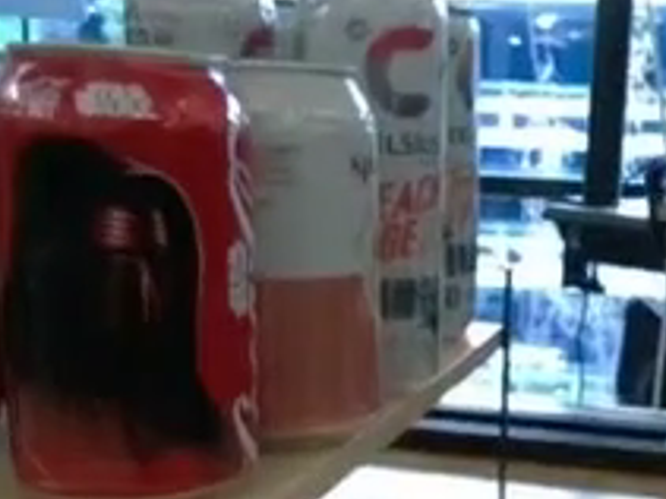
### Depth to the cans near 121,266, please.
The depth is 0.277 m.

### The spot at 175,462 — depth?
It's about 0.287 m away.

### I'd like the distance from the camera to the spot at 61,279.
Close to 0.280 m.

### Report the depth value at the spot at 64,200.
Maybe 0.277 m.

